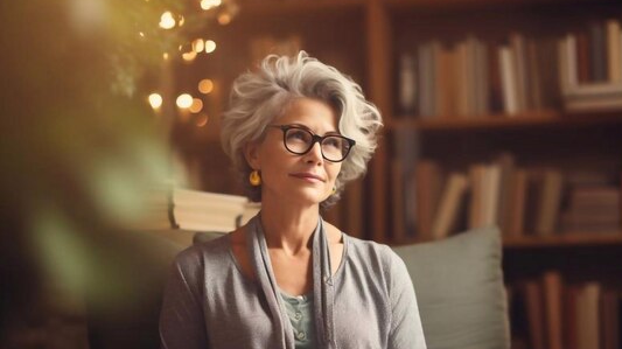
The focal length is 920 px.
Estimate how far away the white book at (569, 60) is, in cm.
322.9
